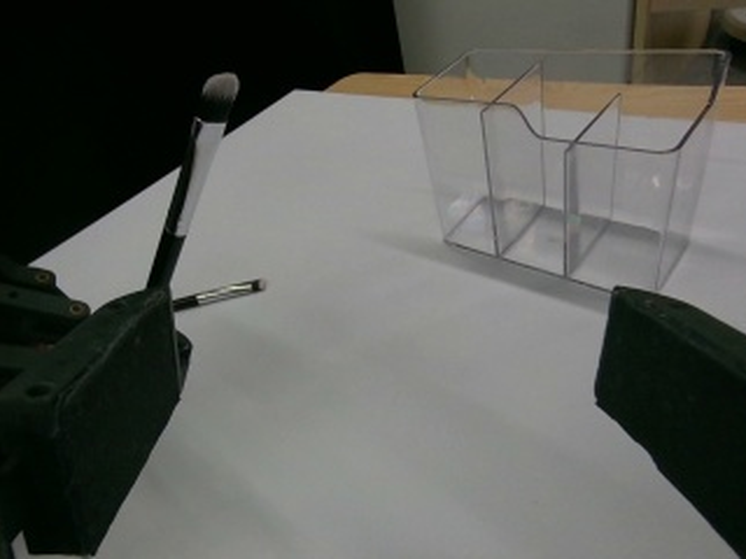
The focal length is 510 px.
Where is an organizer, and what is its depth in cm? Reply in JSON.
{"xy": [609, 192], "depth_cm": 22.2}
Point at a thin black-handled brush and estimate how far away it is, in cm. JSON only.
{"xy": [220, 89], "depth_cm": 13.4}
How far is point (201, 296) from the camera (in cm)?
35.3
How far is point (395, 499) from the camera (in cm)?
21.3
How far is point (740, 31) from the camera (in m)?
1.464
